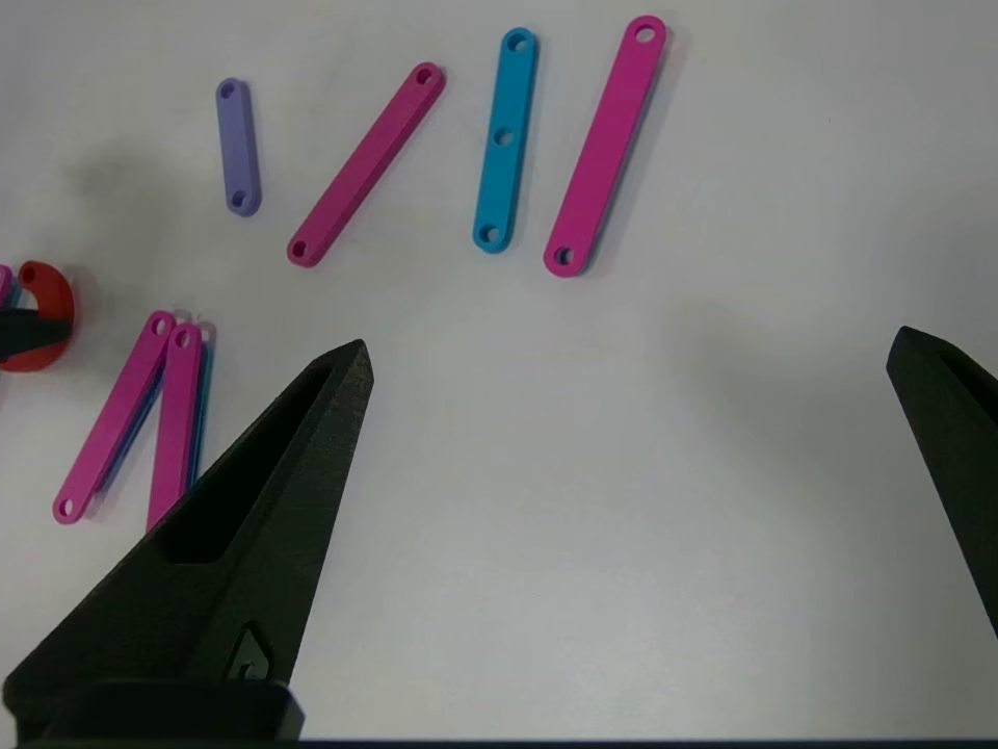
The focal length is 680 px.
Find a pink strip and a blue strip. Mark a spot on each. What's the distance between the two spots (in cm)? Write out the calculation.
Pink strip: at (419, 92), depth ≈ 35.3 cm
Blue strip: at (234, 92), depth ≈ 39.3 cm
Offset across the image ≈ 11.9 cm
Depth offset = 39.3 − 35.3 = 4.0 cm
Total distance = √(offset across the image² + depth offset²) = √(11.9² + 4.0²) = 12.6 cm
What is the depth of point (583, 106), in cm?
33.4
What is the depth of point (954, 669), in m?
0.249
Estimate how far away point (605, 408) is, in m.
0.304
